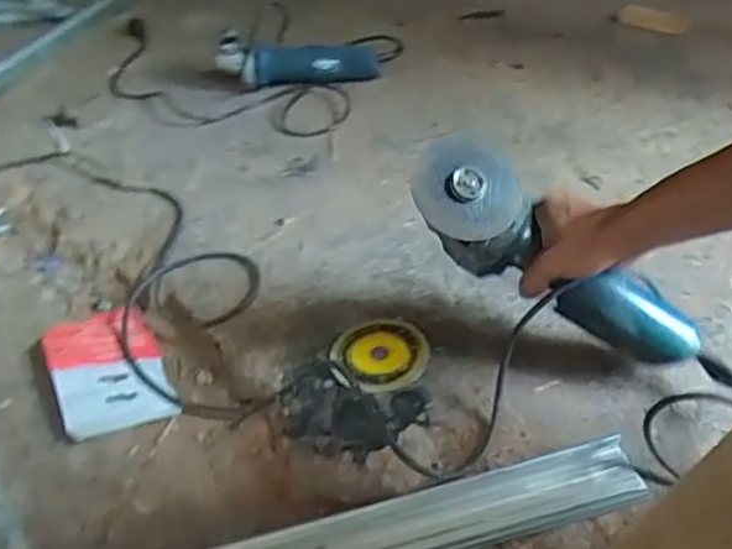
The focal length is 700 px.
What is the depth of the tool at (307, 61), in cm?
117.1
